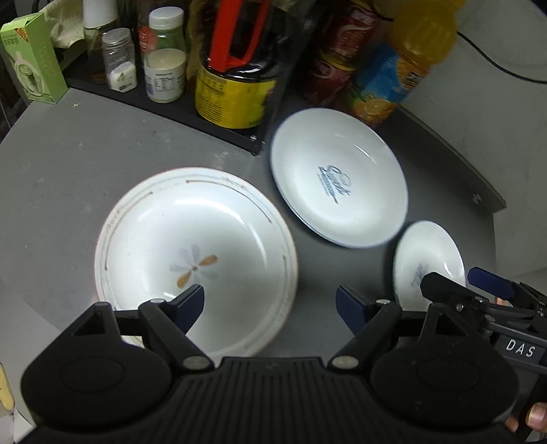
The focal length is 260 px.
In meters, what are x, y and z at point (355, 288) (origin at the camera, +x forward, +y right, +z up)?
(0.301, 0.104, -0.076)

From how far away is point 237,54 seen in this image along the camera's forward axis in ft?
0.676

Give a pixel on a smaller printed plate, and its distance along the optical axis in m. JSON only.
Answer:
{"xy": [427, 256], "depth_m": 0.341}

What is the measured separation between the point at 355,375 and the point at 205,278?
0.713 ft

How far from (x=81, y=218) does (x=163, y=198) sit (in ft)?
0.353

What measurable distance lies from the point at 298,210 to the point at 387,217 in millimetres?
135

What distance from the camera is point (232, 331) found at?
0.773 feet

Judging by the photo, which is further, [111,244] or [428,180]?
[428,180]

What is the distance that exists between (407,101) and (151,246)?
45.7 centimetres

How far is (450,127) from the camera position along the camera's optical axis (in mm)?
365

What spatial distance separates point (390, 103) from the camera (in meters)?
0.301

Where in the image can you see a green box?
(31,61)

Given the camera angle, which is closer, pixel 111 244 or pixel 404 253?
pixel 111 244

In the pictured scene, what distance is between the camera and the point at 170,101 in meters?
0.292

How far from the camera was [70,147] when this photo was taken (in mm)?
247

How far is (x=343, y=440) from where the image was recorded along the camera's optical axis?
0.111 ft

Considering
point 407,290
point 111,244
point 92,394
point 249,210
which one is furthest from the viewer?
point 407,290

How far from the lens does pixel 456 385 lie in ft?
0.134

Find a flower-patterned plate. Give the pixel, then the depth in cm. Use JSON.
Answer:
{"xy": [195, 253], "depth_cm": 25.5}

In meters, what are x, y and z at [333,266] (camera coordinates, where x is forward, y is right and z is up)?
(0.300, 0.074, -0.047)
